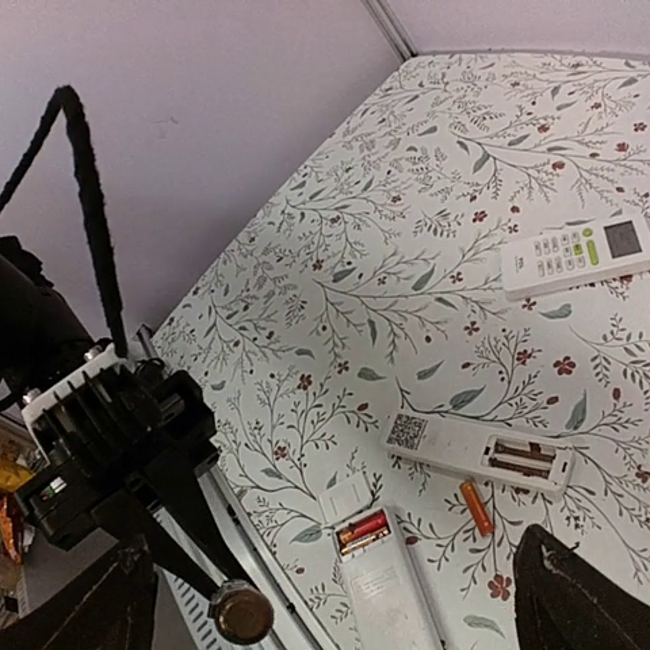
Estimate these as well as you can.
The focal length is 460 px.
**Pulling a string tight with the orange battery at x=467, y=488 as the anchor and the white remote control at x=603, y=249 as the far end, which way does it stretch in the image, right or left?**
right

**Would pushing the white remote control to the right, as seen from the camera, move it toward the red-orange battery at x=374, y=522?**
no

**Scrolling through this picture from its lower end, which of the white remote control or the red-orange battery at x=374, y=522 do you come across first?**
the red-orange battery

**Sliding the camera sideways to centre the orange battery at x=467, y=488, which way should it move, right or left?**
right

